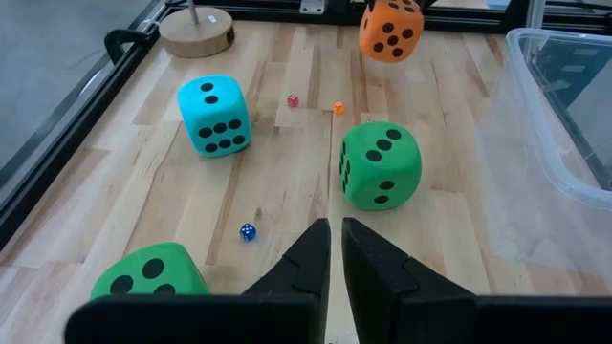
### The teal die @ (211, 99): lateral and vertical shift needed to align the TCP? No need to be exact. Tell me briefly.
Correction is 5 inches left and 0 inches up.

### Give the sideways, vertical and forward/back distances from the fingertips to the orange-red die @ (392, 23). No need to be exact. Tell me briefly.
Head 4 inches right, 4 inches up and 16 inches forward.

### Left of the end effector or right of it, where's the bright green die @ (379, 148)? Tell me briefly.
That's right.

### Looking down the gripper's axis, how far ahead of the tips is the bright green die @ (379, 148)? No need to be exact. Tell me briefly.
Roughly 9 inches.

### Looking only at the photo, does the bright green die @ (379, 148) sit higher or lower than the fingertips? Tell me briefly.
The bright green die @ (379, 148) is higher in the photo.

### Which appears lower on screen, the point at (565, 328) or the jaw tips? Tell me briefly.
The point at (565, 328) is lower in the photo.

